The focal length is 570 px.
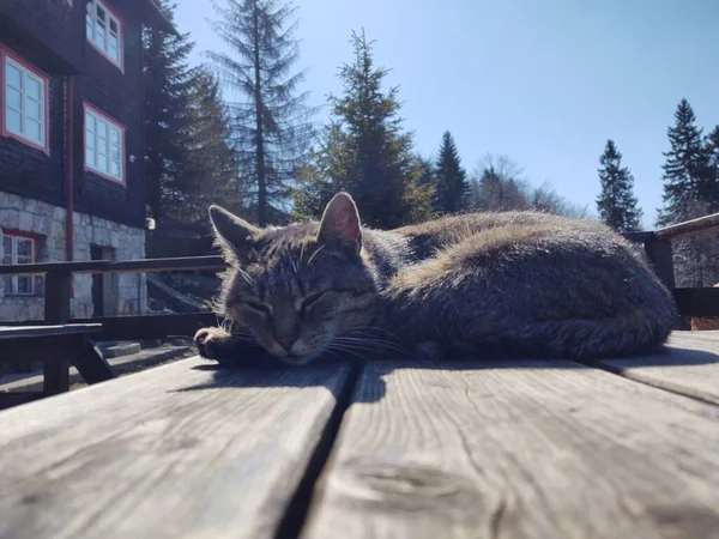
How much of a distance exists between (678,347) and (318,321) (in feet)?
5.99

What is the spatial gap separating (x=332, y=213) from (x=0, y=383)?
6585 mm

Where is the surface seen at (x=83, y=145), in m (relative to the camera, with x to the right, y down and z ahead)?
(-6.48, -2.91, 13.39)

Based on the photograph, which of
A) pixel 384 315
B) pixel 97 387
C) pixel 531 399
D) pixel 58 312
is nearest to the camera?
pixel 531 399

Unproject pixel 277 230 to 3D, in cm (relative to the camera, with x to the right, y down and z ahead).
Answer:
(-55, -26, 383)

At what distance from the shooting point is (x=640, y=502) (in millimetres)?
778

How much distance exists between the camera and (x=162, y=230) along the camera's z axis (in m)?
27.3

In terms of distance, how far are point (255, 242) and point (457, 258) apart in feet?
4.04

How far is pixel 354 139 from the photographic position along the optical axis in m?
16.0

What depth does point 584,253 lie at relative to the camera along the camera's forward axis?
296 cm

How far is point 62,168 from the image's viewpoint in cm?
1262

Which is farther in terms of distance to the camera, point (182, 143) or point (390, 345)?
point (182, 143)

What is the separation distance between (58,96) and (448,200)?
3038 cm

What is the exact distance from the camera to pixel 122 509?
31.3 inches

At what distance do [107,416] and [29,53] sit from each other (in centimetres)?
1269

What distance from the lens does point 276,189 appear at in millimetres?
28141

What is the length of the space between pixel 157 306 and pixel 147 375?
58.7ft

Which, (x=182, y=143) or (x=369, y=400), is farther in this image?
(x=182, y=143)

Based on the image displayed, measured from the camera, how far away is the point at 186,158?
26438 mm

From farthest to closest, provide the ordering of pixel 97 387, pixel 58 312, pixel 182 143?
pixel 182 143 > pixel 58 312 > pixel 97 387

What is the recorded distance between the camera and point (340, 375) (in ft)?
7.27

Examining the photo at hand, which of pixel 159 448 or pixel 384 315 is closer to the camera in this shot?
pixel 159 448

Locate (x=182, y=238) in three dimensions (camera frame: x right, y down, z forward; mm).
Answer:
(-7804, -1349, 25219)
